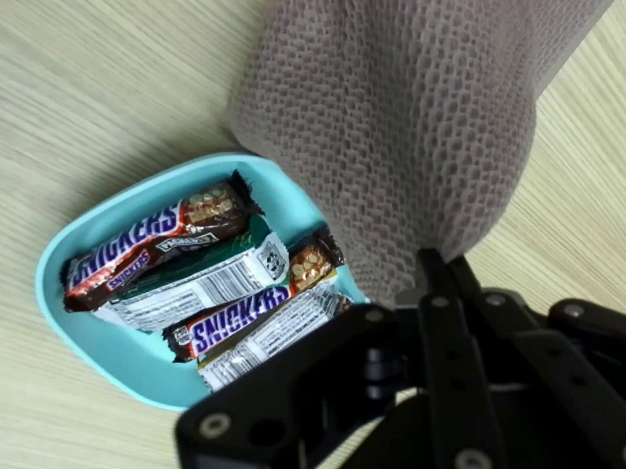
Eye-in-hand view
Q: Where along the depth axis is the blue tray at x=104, y=342, counting from the camera? Answer in a sentence.
A: The blue tray at x=104, y=342 is at a depth of 13.1 inches.
Q: the surface at x=604, y=412 vs the surface at x=42, y=265, which is further away
Answer in a sentence.
A: Checking the surface at x=604, y=412 against the surface at x=42, y=265, the farther from the camera turns out to be the surface at x=42, y=265.
Q: how far is it the surface at x=179, y=83 to the blue tray at x=104, y=342
Answer in a sentence.
A: Taking depth into account, the surface at x=179, y=83 and the blue tray at x=104, y=342 are 7.1 inches apart.
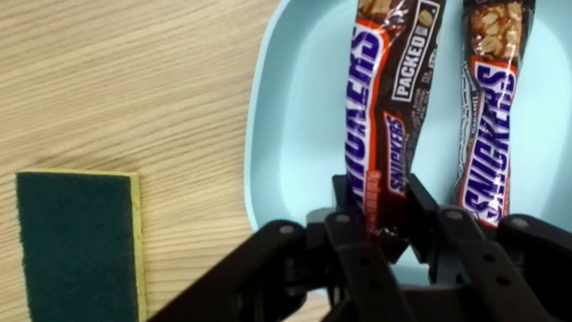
Q: Where along the depth axis is the green-and-yellow sponge at x=79, y=258, counting from the camera? Answer in a sentence.
A: The green-and-yellow sponge at x=79, y=258 is at a depth of 9.6 inches.
Q: the surface at x=399, y=49 vs the light-blue dish at x=313, y=114, which is further away
Answer in a sentence.
A: Checking the surface at x=399, y=49 against the light-blue dish at x=313, y=114, the farther from the camera turns out to be the light-blue dish at x=313, y=114.
Q: how far is it the light-blue dish at x=313, y=114 to the green-and-yellow sponge at x=79, y=258
Answer in a sentence.
A: Taking depth into account, the light-blue dish at x=313, y=114 and the green-and-yellow sponge at x=79, y=258 are 6.6 inches apart.
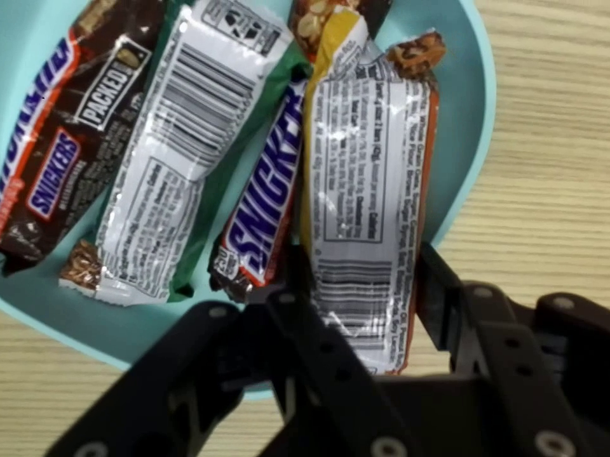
Q: Where along the depth axis is the green-and-silver bar at x=168, y=185, counting from the camera? Answer in a sentence.
A: The green-and-silver bar at x=168, y=185 is at a depth of 6.1 inches.
Q: the surface at x=494, y=247 vs the surface at x=371, y=428, which is further away
Answer in a sentence.
A: Checking the surface at x=494, y=247 against the surface at x=371, y=428, the farther from the camera turns out to be the surface at x=494, y=247.
Q: how far is it the surface at x=260, y=218 to the green-and-silver bar at x=168, y=185
Answer in a sentence.
A: Taking depth into account, the surface at x=260, y=218 and the green-and-silver bar at x=168, y=185 are 1.3 inches apart.
